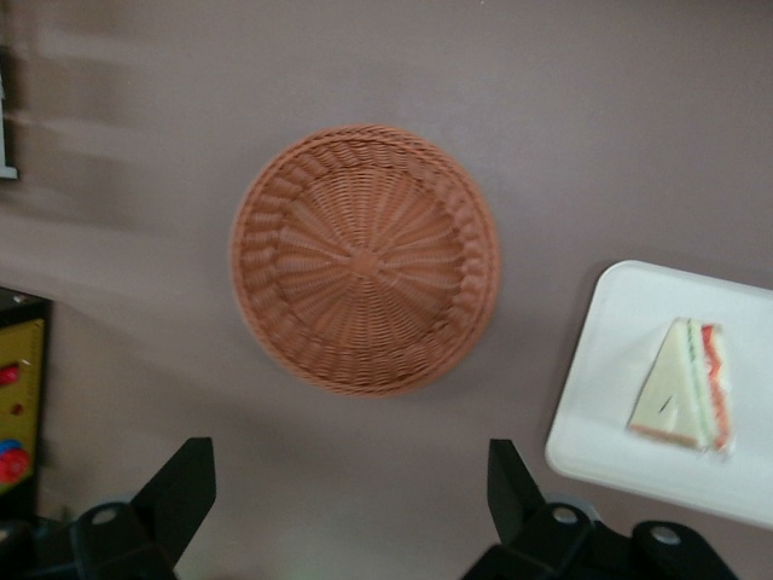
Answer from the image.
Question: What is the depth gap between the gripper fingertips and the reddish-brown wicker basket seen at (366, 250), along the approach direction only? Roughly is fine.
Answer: Roughly 39 centimetres.

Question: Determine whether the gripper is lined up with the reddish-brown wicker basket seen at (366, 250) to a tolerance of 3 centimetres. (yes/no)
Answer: no

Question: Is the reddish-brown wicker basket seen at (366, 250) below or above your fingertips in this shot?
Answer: Above.

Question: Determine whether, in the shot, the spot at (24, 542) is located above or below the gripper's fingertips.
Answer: Below.

